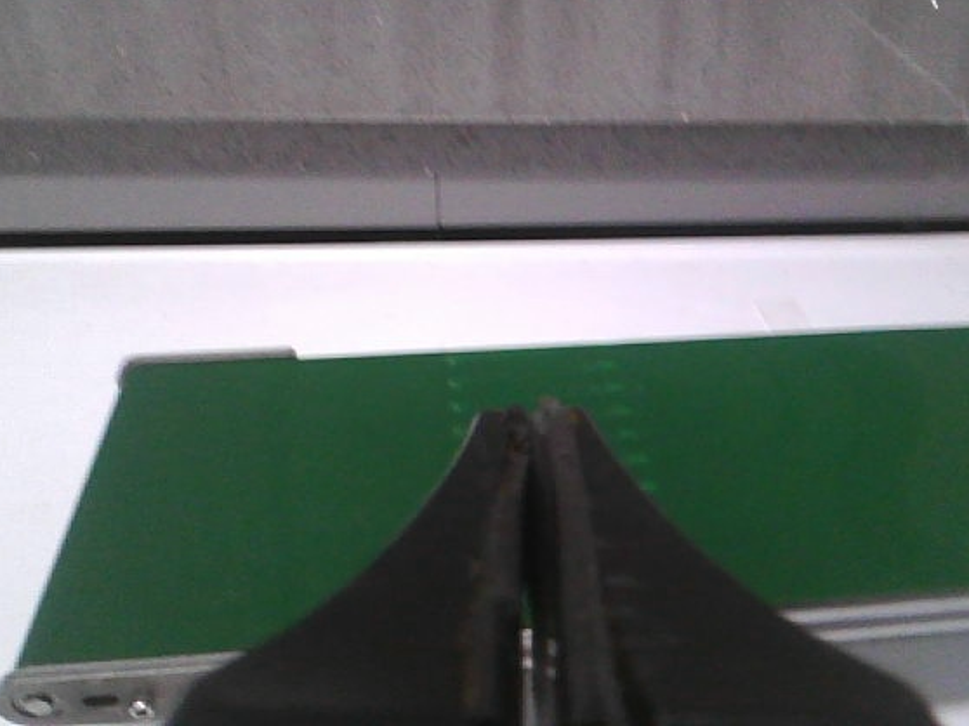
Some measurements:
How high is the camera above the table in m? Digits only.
0.343
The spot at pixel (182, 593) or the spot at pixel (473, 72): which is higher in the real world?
spot at pixel (473, 72)
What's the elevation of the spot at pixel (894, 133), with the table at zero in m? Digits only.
0.088
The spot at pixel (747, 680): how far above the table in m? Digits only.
0.285
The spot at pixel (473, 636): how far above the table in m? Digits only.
0.282
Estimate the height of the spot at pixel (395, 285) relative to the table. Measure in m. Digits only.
0.000
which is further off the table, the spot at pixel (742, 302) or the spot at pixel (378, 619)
spot at pixel (378, 619)
